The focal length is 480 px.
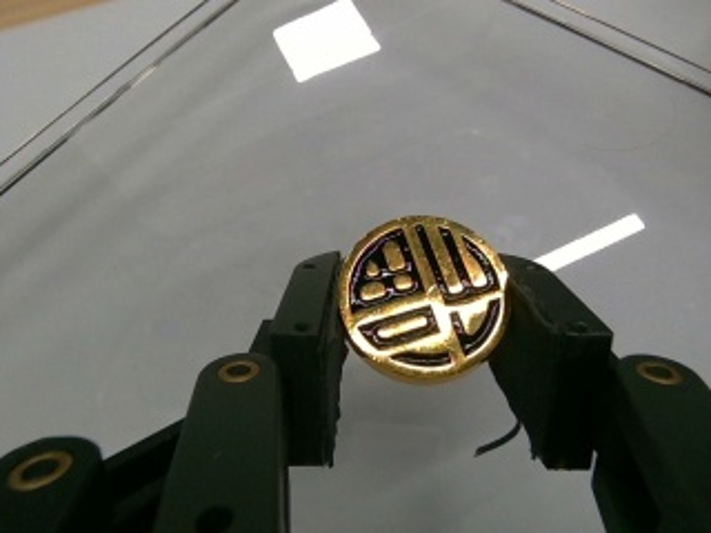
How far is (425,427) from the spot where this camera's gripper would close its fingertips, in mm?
44

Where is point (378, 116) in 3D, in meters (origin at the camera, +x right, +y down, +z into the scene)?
(0.009, -0.056, 0.179)

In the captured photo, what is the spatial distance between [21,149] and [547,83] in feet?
0.651

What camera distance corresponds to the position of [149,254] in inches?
6.31

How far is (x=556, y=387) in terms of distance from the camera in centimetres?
7.4

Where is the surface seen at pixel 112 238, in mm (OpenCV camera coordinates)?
(-81, -9, 163)

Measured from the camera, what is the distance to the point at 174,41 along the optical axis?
0.649ft

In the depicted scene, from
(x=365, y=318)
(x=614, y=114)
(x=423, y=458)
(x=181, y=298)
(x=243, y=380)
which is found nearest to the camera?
(x=243, y=380)

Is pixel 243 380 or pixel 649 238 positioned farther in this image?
pixel 649 238

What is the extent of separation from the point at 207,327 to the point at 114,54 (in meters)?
0.125

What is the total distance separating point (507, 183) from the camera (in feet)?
0.545

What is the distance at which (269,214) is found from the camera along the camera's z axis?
0.164 metres

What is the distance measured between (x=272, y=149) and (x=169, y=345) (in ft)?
0.248

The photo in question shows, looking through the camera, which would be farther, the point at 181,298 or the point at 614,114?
the point at 614,114

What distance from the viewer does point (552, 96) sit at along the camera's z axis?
18.1 centimetres

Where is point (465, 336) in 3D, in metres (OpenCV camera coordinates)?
(0.020, 0.013, 0.087)

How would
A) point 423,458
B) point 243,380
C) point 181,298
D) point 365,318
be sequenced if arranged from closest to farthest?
point 243,380 < point 365,318 < point 423,458 < point 181,298

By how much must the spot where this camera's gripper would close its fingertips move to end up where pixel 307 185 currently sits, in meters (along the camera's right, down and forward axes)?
(-0.031, -0.036, 0.055)

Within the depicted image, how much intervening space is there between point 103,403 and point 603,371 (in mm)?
133

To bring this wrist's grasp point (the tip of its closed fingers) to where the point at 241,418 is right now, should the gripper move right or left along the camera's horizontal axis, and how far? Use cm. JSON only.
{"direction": "left", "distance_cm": 2.9}

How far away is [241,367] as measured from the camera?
0.239ft

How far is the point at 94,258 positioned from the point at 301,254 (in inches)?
2.66

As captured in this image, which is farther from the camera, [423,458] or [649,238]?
[649,238]

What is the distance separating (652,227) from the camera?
15.8 cm

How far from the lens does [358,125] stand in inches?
7.00

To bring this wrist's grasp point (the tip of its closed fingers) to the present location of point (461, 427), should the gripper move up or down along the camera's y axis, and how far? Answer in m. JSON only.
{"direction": "down", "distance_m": 0.038}

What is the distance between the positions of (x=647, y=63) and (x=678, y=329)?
11.2cm
